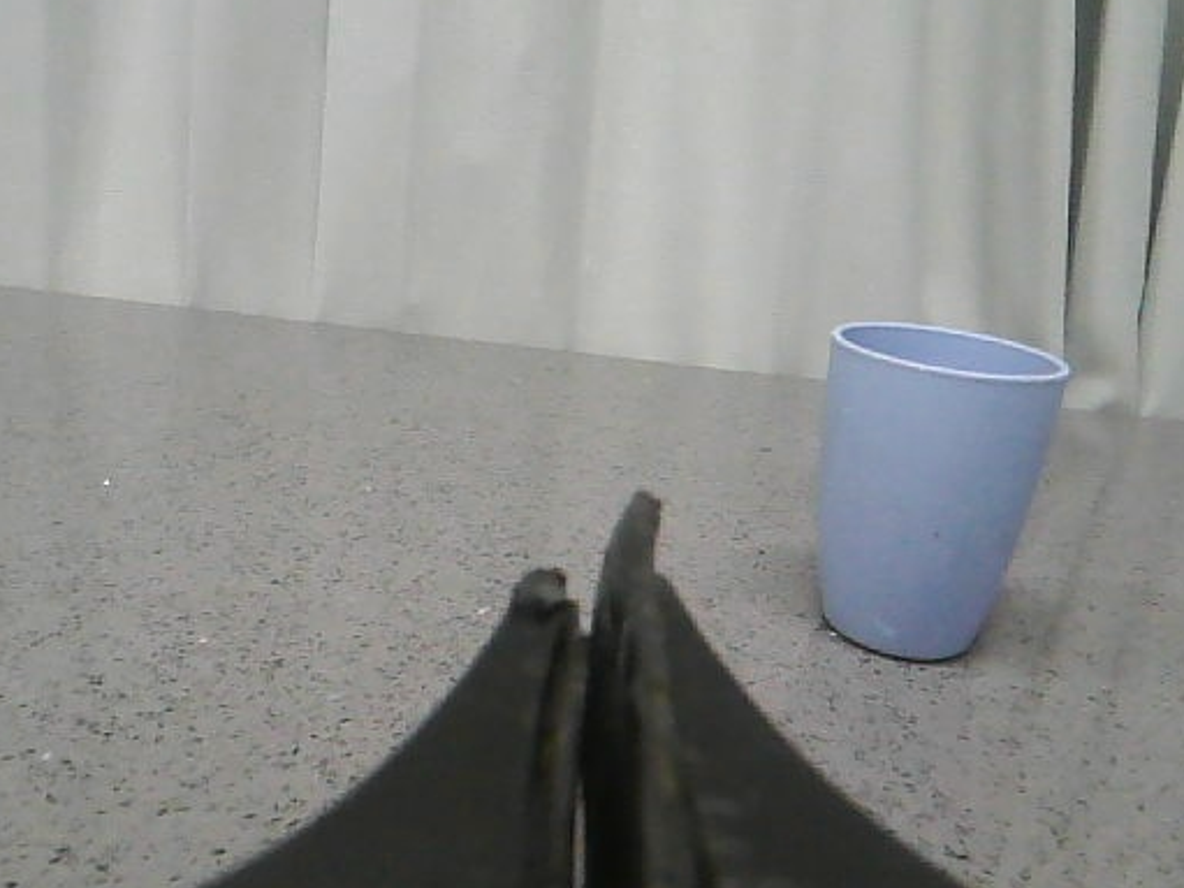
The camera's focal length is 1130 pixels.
Input: Check whether the blue cup measures more than 4 in from side to side. Return JSON.
Output: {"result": false}
Input: Need to know how long the blue cup is before moving on. Give it in inches. Return JSON.
Output: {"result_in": 4.8}
